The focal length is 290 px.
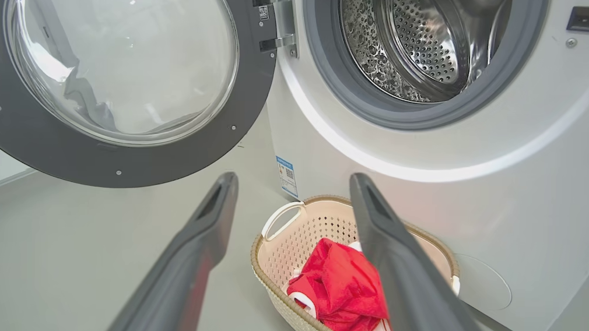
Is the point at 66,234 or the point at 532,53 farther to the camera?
the point at 66,234

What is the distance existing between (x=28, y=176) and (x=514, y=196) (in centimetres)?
166.1

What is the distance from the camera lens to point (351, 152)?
0.519 m

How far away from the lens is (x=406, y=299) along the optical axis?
68 mm

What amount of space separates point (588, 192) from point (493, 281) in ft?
0.648

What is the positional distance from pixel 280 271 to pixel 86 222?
2.235 ft

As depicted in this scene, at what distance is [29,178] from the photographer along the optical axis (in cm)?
114.9

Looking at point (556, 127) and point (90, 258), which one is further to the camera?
point (90, 258)

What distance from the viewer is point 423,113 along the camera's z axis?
41.6 centimetres

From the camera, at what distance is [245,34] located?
0.466 metres

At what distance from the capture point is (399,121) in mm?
446

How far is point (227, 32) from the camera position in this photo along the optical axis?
43.3 cm

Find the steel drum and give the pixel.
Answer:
(422, 21)

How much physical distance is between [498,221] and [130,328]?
45.7 centimetres

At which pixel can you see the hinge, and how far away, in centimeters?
(283, 16), 48.0 centimeters

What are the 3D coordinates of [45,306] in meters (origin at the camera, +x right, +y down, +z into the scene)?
(-0.562, 0.317, 0.580)

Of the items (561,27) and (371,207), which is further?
(561,27)

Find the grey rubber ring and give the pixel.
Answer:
(422, 115)

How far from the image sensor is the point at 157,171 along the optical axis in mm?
468

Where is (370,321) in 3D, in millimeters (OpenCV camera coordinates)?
(121, 252, 448)
